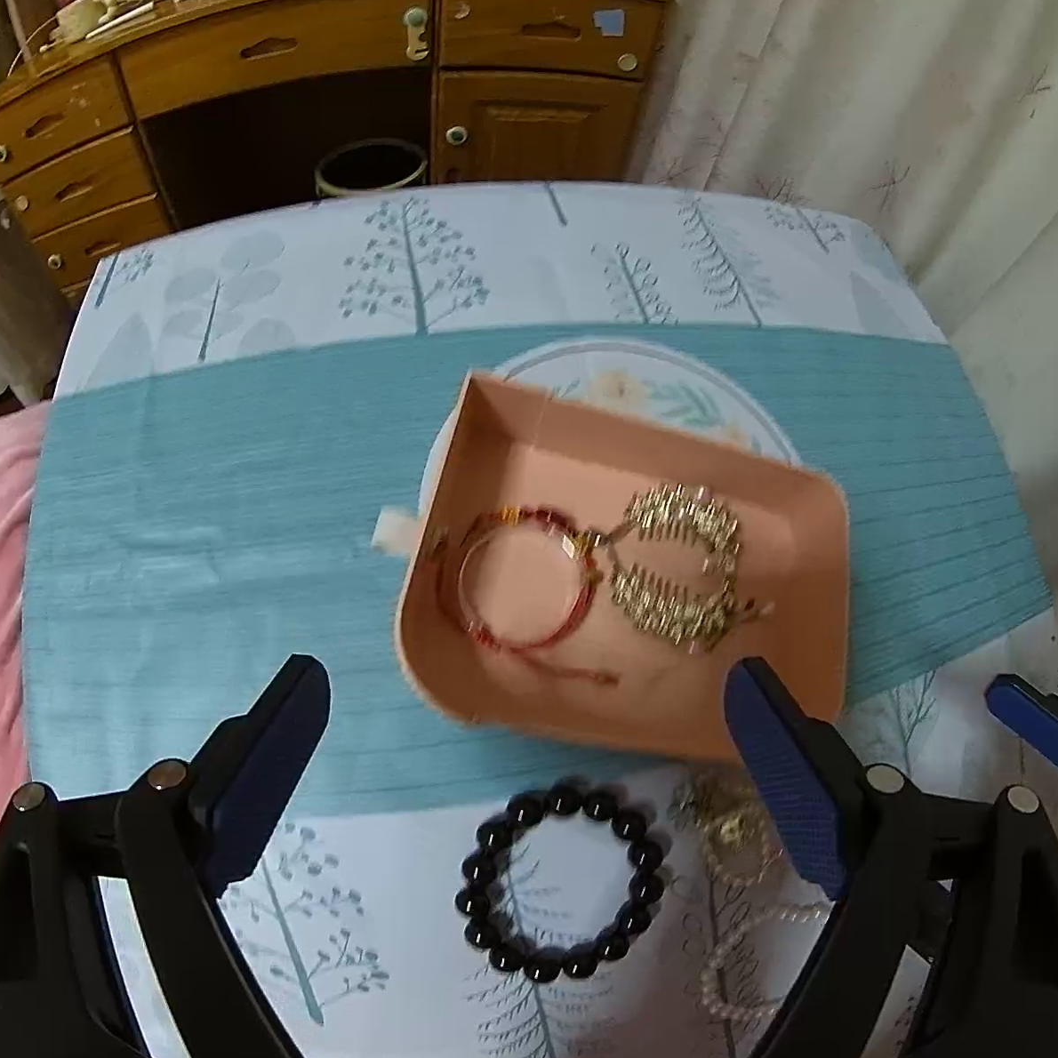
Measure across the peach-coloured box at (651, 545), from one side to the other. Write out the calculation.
True size ~ 13.7 cm
Opposite edges: (593, 743), (685, 433)
Apparent size = sqrt((685 - 593)**2 + (743 - 433)**2) = 323 px
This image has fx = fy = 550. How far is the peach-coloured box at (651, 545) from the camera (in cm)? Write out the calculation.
Depth = focal length * true size / apparent size = 550 * 13.7 / 323 = 23.3 cm
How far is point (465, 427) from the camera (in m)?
0.222
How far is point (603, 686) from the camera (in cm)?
22.2
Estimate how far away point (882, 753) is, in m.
0.222
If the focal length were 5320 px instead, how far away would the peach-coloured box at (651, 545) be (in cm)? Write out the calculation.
Depth = focal length * true size / apparent size = 5320 * 13.7 / 323 = 225.6 cm
